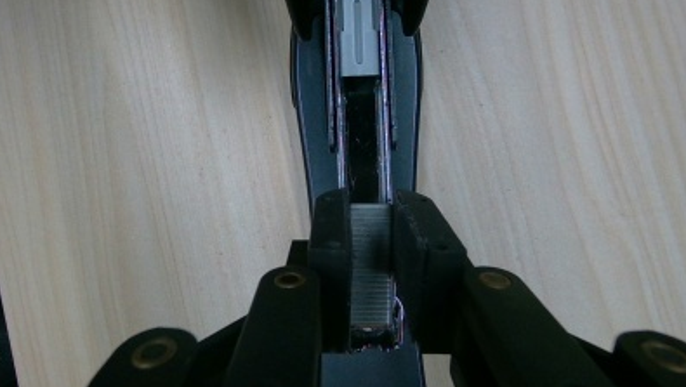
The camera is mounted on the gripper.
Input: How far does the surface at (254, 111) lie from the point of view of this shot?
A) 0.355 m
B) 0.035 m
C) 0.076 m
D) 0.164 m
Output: D
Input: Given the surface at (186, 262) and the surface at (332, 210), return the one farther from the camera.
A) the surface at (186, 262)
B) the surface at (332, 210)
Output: A
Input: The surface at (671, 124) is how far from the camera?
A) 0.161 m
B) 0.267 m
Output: A
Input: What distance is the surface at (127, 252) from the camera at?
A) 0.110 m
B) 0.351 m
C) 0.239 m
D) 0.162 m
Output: D
